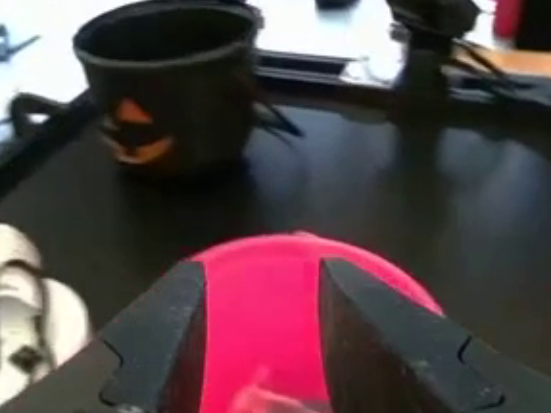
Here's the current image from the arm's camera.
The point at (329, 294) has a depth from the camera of 10.0 cm.
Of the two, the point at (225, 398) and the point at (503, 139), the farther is the point at (503, 139).
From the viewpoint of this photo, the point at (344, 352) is 9.3 cm away.
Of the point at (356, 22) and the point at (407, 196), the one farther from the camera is the point at (356, 22).
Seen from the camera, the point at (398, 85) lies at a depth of 67.9 cm.
